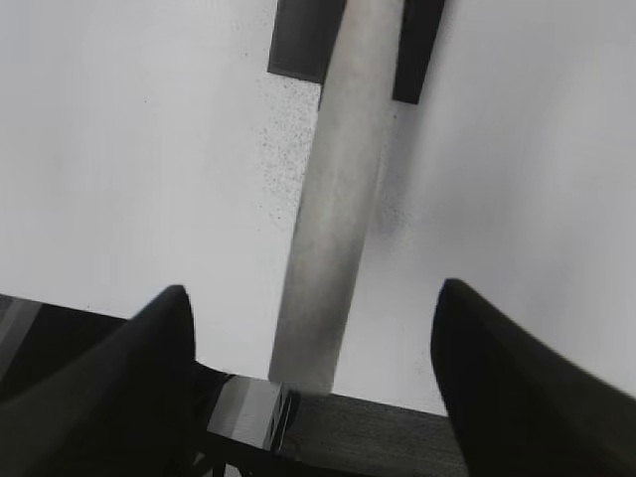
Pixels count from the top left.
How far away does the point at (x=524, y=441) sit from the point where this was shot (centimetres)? 7.5 cm
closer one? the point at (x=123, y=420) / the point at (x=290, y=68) the point at (x=123, y=420)
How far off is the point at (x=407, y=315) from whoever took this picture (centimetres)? 28.9 cm
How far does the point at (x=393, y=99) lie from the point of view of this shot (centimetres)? 24.5 cm
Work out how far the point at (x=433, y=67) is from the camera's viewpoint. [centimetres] 24.2 cm
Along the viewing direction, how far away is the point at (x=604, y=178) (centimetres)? 25.6 cm
